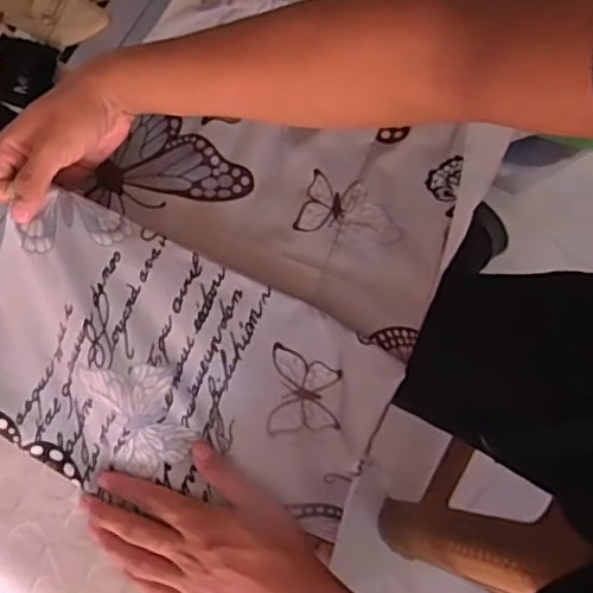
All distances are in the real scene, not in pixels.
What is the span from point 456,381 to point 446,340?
3.5cm

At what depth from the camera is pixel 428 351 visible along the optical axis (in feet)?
2.074

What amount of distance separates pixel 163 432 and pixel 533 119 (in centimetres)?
32.5

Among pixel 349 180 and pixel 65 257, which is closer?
pixel 65 257

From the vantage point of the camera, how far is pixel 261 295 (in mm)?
534

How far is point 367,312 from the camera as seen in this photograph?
56.3 cm

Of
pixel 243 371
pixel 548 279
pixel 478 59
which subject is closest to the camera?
pixel 478 59

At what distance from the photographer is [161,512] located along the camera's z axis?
0.496 m

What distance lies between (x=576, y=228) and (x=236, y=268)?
0.800 metres

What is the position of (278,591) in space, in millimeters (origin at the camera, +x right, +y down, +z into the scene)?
(-14, 190, 467)

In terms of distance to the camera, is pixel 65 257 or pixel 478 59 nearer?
pixel 478 59

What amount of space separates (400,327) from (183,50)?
0.273m

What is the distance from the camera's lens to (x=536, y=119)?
396mm

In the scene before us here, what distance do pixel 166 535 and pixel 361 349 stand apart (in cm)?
19.7

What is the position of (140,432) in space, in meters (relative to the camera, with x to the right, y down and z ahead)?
(-0.117, 0.100, 0.507)

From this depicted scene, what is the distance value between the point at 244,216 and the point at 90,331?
162 millimetres

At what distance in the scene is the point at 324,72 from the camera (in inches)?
17.25

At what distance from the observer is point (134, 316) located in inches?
19.89

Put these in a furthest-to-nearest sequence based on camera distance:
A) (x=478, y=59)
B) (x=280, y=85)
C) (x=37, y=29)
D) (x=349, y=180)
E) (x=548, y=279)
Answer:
(x=37, y=29) > (x=548, y=279) > (x=349, y=180) > (x=280, y=85) > (x=478, y=59)

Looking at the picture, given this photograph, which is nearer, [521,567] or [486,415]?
[486,415]

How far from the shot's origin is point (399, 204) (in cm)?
57.8

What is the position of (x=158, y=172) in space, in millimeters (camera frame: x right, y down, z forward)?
(-118, -106, 567)

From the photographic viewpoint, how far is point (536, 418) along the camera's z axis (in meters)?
0.591
